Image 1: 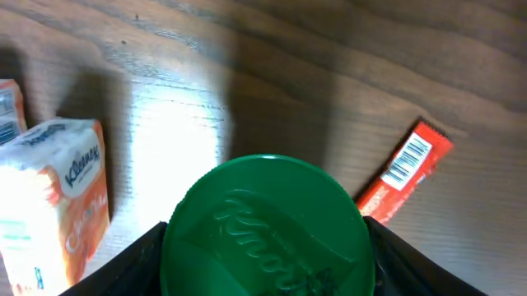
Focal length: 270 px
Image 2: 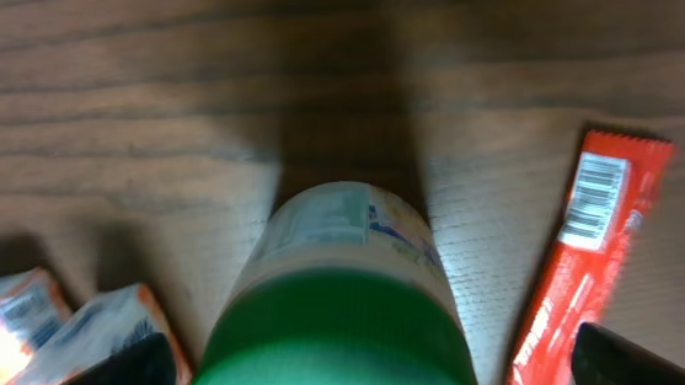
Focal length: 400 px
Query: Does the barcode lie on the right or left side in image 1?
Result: right
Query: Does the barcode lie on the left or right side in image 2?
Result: right
